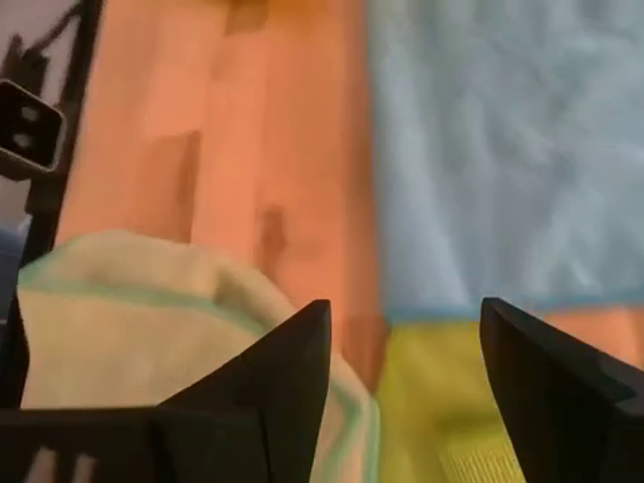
<question>What's the distance to point (31, 248) from the camera position? (Unit: inches) Number only.</question>
<answer>11.4</answer>
<question>Report the depth value at the bright yellow-green towel seen at (450, 430). (Unit: inches) Number only.</question>
<answer>7.1</answer>
<question>Out of point (501, 356) and point (255, 70), which is closer in?</question>
<answer>point (501, 356)</answer>
